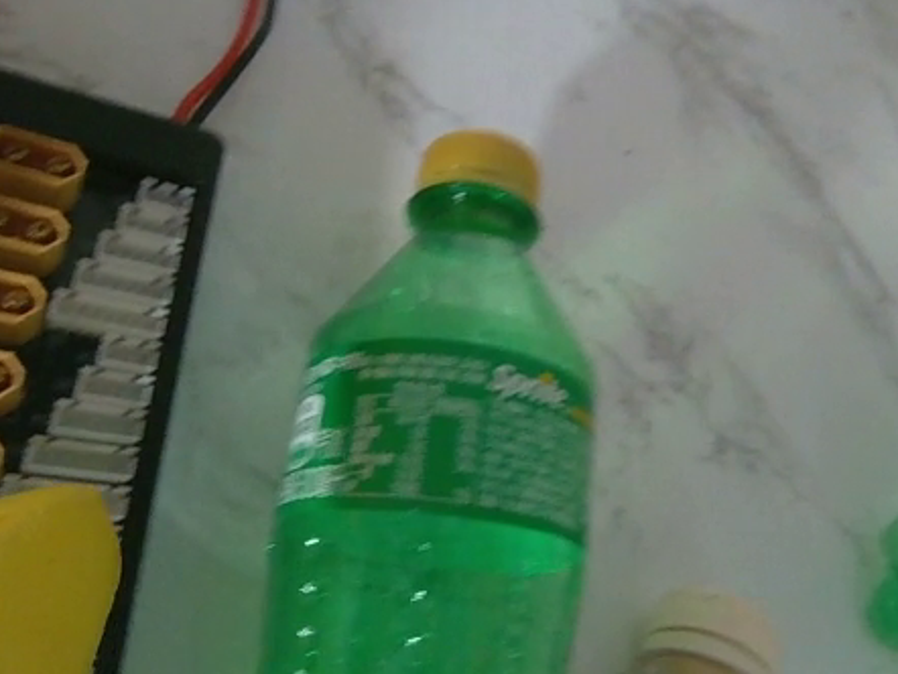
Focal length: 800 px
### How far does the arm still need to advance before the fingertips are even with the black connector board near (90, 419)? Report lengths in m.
0.045

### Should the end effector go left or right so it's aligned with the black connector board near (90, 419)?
left

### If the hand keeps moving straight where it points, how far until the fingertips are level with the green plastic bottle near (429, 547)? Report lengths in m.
0.023

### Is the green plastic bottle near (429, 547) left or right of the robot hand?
left

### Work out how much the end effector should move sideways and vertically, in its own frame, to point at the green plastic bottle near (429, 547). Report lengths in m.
0.014 to the left / 0.028 down

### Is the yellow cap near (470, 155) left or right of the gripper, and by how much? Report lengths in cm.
1.1 to the left

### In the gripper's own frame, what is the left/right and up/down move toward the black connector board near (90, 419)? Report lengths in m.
0.078 to the left / 0.020 down

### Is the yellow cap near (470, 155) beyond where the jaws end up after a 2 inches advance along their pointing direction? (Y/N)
Y

